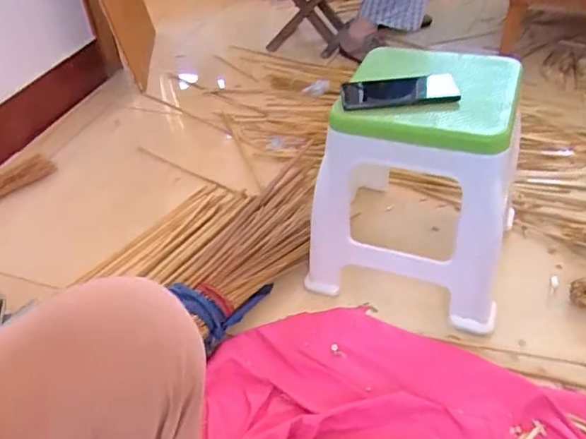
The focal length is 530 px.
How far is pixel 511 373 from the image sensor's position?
0.774m

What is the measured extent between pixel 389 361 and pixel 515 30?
119.0 centimetres

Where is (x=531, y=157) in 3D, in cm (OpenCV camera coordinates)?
(51.2, -13.4, 114.0)

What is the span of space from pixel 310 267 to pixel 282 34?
1112 mm

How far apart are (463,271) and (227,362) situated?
1.240ft

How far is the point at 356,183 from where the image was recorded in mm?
1125

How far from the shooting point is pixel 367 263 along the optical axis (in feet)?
2.810

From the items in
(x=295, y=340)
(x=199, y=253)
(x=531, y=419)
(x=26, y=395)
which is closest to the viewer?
(x=26, y=395)

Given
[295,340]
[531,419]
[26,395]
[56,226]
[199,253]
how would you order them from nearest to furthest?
[26,395] < [531,419] < [295,340] < [199,253] < [56,226]

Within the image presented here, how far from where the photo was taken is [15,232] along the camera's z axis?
3.657ft

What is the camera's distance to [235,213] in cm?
105.1

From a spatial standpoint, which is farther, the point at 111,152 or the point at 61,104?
the point at 61,104

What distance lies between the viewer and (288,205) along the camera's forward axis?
1023mm

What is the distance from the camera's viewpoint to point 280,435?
713mm

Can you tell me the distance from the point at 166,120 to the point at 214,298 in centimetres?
75.4

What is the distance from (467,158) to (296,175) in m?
0.483

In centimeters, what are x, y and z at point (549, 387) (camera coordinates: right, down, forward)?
(37.1, 24.2, 76.6)

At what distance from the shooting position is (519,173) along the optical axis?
1.108 metres

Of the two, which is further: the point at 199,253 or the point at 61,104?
the point at 61,104

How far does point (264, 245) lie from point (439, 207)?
383mm

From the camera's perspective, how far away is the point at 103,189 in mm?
1217

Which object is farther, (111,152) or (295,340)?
(111,152)

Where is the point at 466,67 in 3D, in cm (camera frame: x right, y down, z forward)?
(25.9, -22.8, 79.3)
